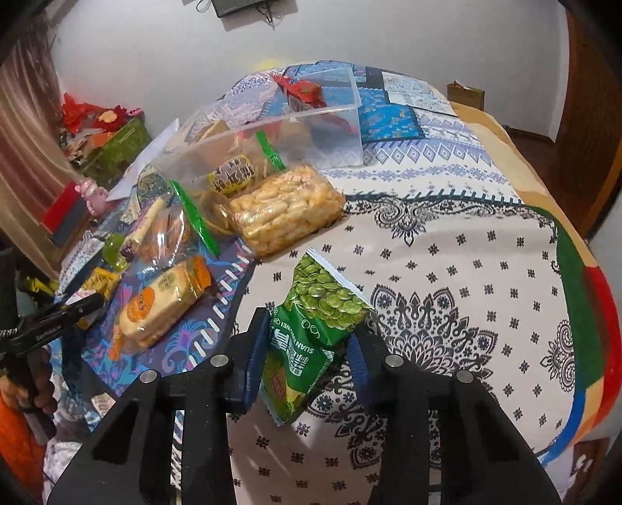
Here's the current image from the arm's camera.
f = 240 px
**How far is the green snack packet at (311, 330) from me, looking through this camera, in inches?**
about 3.8 in

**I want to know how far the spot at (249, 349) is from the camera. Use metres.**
about 0.081 m

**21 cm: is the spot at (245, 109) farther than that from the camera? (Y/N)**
Y

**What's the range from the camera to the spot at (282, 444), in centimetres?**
about 8.9 cm

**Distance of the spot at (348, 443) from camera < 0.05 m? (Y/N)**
N

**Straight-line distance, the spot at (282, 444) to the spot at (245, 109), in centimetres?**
about 53.0 cm

